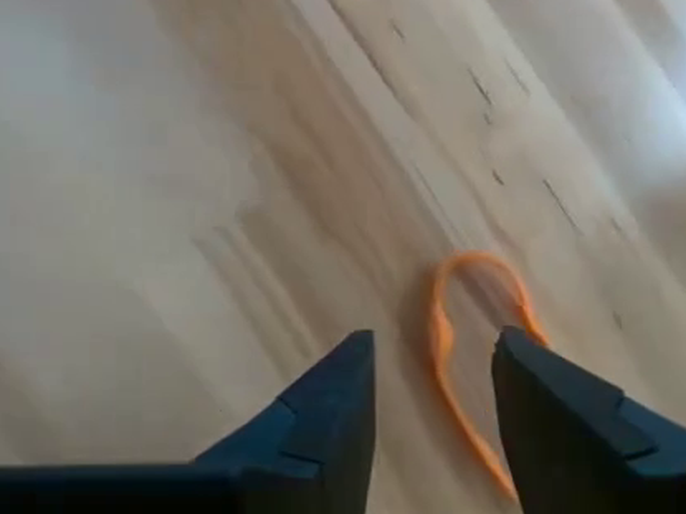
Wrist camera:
### What is the direct line distance between point (663, 22) and point (334, 352)?
1) 84.9 centimetres
2) 186.6 centimetres
3) 38.7 centimetres
4) 17.6 centimetres
4)

### What distance separates point (637, 427) from the camera?
1) 6.3 centimetres
2) 3.0 centimetres
1)

### At what distance from the camera does point (207, 192) appear?
1) 14.7 centimetres
2) 24.1 centimetres
3) 39.4 centimetres
4) 9.0 centimetres
1)

### I'm trying to figure out how much farther back point (551, 19) is than point (40, 28). Any idea?
1) 5.0 centimetres
2) 2.6 centimetres
2)

### What distance separates point (334, 352) from the camera?
1) 9.1 centimetres
2) 5.6 centimetres
3) 14.8 centimetres
4) 3.4 centimetres
1)

### Is point (663, 22) out past 10 centimetres from the camera?
1) Yes
2) No
1)

### Give me the depth of point (407, 407).
1) 7.1 centimetres
2) 10.2 centimetres
3) 4.9 centimetres
4) 14.6 centimetres
4)

